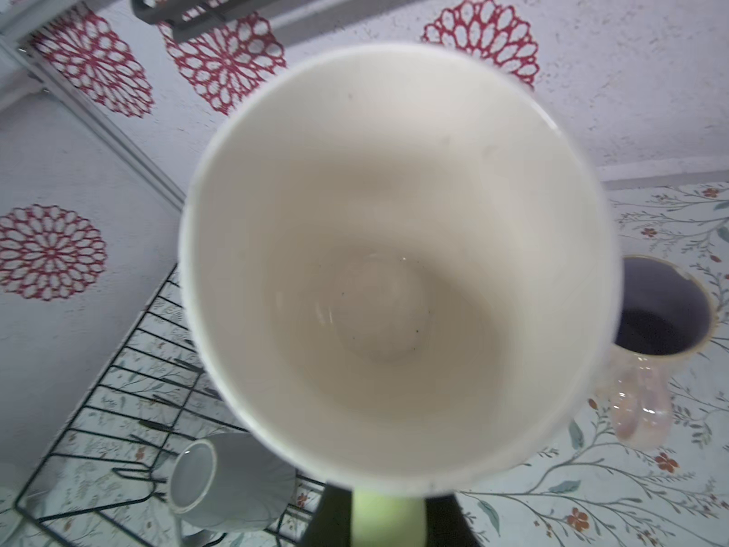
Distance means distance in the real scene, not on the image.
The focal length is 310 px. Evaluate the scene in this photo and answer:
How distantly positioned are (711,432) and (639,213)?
0.823 feet

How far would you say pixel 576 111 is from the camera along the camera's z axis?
15.73 inches

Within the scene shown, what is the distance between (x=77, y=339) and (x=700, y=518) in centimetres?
96.9

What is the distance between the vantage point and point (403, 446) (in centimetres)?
6.7

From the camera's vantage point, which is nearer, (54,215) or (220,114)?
(220,114)

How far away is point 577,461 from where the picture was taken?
277mm

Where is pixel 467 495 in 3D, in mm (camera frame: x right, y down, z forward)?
(103, 206, 300)

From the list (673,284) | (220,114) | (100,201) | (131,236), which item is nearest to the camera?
(673,284)

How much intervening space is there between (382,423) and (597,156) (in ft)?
1.771

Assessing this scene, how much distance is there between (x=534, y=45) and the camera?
0.359 meters

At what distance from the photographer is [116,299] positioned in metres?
0.734

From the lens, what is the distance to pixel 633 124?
0.387 meters

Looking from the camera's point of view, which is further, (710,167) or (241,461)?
(710,167)

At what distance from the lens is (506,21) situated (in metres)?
0.349

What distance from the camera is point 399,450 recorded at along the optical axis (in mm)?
65

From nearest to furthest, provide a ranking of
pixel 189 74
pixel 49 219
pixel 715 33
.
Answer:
pixel 715 33
pixel 189 74
pixel 49 219

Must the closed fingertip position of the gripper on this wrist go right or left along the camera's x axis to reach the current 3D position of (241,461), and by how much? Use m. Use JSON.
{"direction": "left", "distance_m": 0.123}

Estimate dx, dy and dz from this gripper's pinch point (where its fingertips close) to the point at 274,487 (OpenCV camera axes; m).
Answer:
(-0.100, 0.156, 0.232)

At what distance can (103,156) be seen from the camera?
0.706 m

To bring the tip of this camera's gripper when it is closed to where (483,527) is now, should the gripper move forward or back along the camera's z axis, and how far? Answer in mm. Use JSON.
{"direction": "forward", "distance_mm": 187}

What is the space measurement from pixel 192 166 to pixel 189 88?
0.197 meters

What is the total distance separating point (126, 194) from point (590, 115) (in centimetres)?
92.7

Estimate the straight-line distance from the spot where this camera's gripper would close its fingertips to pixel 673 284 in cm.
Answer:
28.8

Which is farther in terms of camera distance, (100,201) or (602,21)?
(100,201)

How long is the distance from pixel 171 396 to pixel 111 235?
40.7 cm

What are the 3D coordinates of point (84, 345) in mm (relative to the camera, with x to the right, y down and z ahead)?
(-579, 139, 690)

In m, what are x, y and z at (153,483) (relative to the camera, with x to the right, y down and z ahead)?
(-0.291, 0.273, 0.455)
